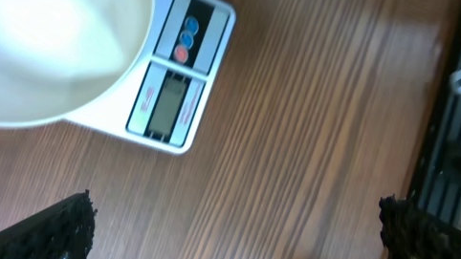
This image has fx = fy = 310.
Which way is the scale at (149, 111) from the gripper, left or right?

left

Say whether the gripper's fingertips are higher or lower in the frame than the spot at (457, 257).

higher

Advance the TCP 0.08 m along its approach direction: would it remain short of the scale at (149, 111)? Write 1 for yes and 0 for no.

1

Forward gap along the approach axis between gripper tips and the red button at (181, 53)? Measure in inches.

8.3 in

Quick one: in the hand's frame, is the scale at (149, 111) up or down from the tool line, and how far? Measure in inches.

2.4 in down

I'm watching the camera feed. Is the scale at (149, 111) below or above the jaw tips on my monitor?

above

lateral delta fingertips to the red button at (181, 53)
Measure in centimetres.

6.0 cm left

